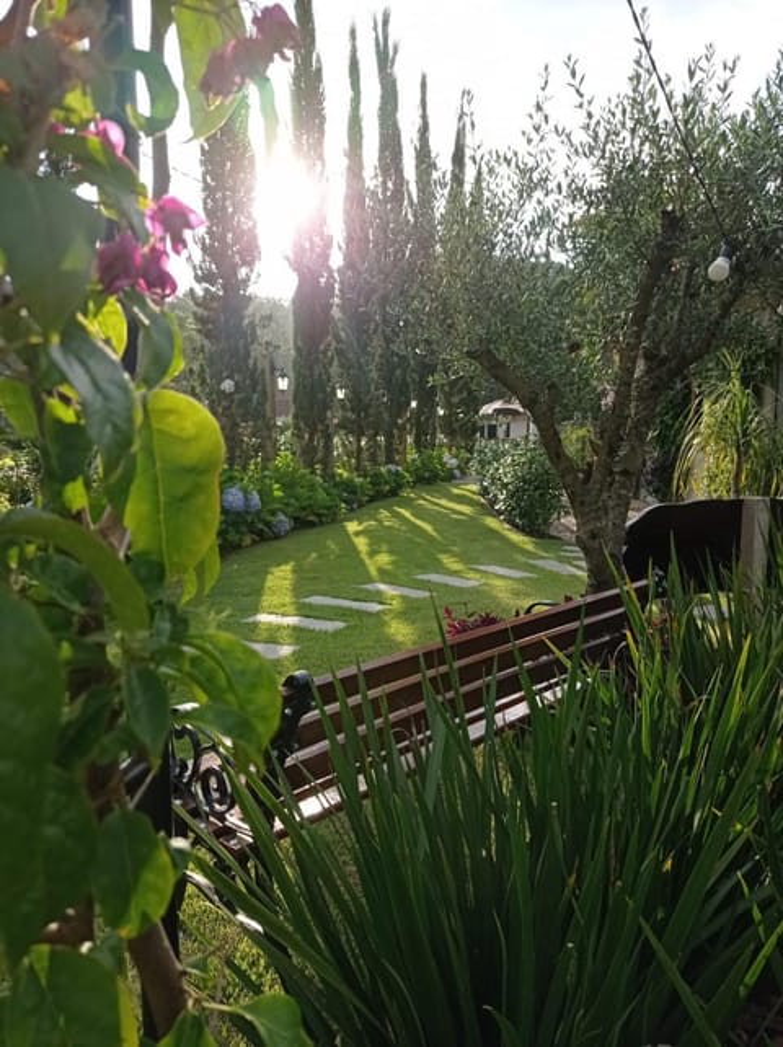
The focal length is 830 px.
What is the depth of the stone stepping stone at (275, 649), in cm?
547.7
